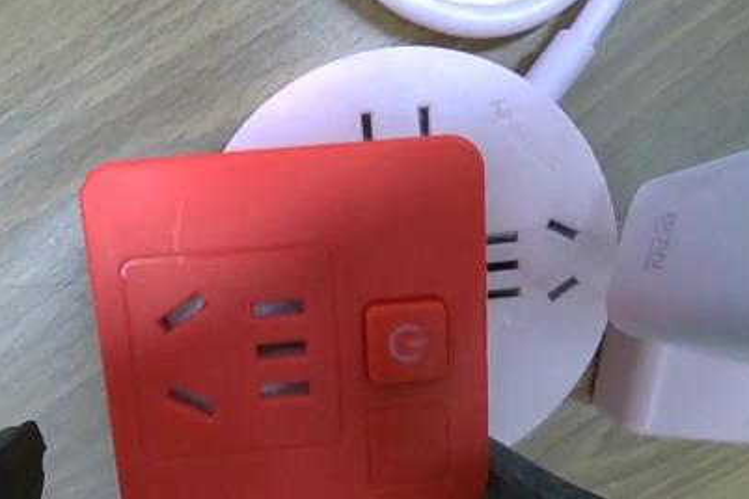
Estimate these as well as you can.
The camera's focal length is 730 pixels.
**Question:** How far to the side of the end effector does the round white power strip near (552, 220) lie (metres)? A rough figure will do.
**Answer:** right: 0.07 m

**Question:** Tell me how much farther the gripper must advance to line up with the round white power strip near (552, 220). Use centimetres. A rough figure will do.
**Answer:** 5 cm

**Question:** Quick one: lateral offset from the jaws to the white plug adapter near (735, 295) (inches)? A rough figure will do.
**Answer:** right: 3 in

